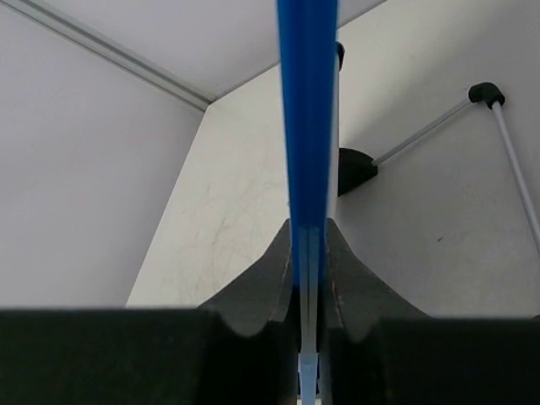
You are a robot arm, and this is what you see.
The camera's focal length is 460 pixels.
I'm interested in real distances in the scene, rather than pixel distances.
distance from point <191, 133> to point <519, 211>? The distance is about 72.0 cm.
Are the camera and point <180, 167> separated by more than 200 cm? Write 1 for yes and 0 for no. 0
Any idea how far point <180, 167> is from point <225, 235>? Around 36.6 cm, point to point.
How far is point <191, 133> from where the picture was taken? Roughly 87.6 cm from the viewpoint.
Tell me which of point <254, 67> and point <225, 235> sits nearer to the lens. Should be point <225, 235>.
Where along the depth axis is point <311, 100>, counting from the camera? It's about 6.1 cm away.
